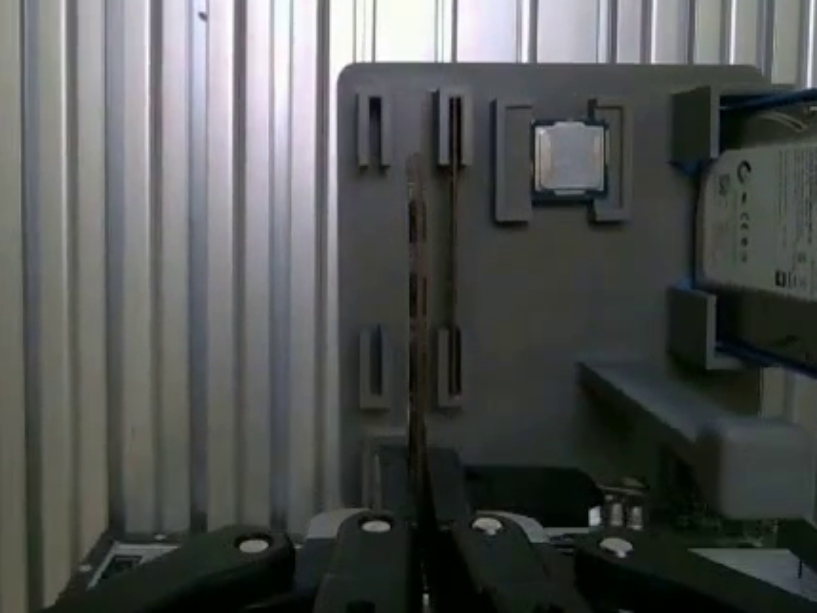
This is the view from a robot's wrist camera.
Which vertical edge of the frame is the closest one to the processor chip at pixel (570, 147), left or right? Answer in JSON.
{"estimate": "right"}
For someone standing in front of the camera and facing it, is the processor chip at pixel (570, 147) to their left or right? Answer in JSON.
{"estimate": "left"}
